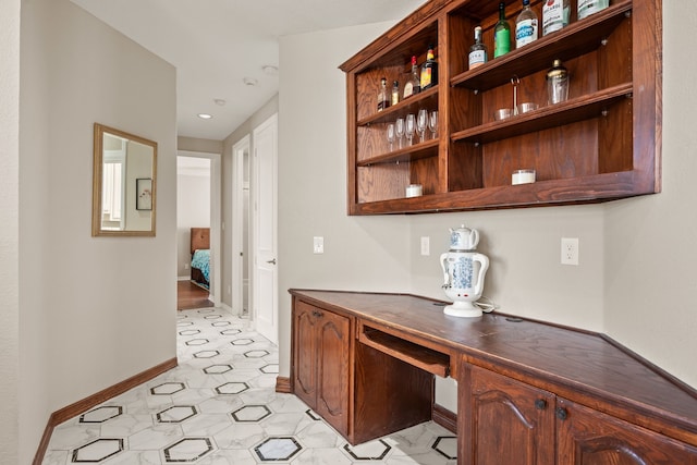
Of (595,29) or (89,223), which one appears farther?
(89,223)

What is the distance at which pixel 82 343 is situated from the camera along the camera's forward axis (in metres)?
2.46

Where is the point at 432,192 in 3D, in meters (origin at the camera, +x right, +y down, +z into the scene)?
(0.50, -0.24, 2.29)

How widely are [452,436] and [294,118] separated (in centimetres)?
229

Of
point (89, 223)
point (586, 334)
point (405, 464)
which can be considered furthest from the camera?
point (89, 223)

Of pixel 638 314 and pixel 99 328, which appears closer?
pixel 638 314

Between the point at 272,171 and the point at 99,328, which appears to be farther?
the point at 272,171

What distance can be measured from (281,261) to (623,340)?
6.74ft

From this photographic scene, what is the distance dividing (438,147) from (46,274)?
2.24 m

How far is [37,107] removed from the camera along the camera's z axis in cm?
200

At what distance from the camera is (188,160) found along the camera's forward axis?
7934 mm

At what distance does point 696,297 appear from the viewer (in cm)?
94

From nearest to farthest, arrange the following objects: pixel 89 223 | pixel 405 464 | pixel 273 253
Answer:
pixel 405 464
pixel 89 223
pixel 273 253

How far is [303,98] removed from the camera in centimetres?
279

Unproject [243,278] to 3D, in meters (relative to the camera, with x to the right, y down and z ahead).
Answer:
(-1.40, 0.61, 5.18)

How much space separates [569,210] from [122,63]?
2991 millimetres

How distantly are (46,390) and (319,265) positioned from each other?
1.71m

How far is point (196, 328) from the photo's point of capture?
179 inches

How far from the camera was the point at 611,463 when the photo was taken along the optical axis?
98cm

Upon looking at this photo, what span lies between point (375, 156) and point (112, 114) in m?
1.86

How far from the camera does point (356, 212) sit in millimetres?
2500

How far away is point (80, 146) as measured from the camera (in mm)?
2434

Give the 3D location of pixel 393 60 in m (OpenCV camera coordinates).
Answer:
(0.28, -1.05, 2.36)
